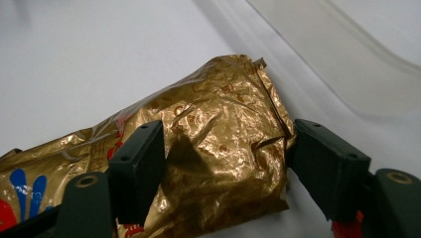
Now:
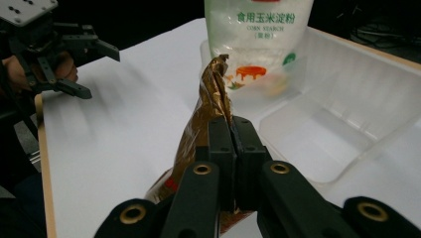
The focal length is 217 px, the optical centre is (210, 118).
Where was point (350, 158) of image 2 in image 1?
out of view
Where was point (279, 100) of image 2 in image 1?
out of view
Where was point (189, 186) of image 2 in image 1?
on the gripper
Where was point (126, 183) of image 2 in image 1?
[63, 90]
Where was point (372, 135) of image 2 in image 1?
out of view
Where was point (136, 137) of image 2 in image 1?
[81, 20]
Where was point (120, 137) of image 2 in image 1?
[59, 21]
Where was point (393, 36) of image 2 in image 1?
out of view
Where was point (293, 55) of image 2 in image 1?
out of view
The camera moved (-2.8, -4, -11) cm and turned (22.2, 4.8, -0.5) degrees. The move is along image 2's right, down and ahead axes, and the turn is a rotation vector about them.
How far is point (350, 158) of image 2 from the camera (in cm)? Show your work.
In image 1: out of view, so can't triangulate
Depth: about 24.7 cm
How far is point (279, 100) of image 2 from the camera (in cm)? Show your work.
In image 1: out of view, so can't triangulate
Depth: about 31.5 cm
